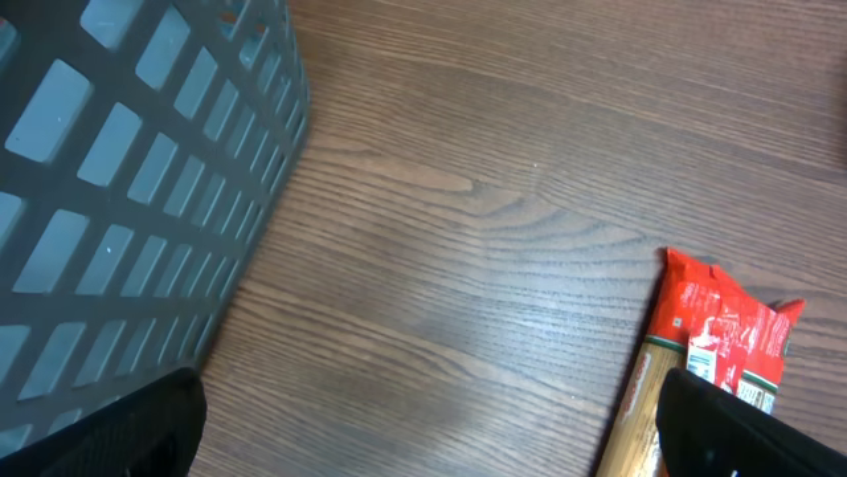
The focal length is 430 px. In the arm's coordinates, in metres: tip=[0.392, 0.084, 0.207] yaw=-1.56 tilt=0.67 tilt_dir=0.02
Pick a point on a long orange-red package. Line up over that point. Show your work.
Long orange-red package: pixel (702, 296)
Where the gripper would land: (425, 351)
Offset right in the image ≈ 0.180 m
Offset up in the image ≈ 0.038 m
Image right, in the arm's axes = (cos(yaw), sin(yaw)) = (cos(-1.56), sin(-1.56)) = (0.011, -1.000)
Image up, in the arm's axes = (-sin(yaw), cos(yaw)) = (1.000, 0.011)
Move = offset right · image right + offset up · image up = 0.180 · (0.011, -1.000) + 0.038 · (1.000, 0.011) = (0.040, -0.180) m
New position = tip + move = (0.392, 0.084) + (0.040, -0.180) = (0.432, -0.096) m
Length of the move = √(0.040² + (-0.180)²) = 0.184 m
Lined up to begin with (within 0.02 m)? 0.184 ≥ 0.02, so no
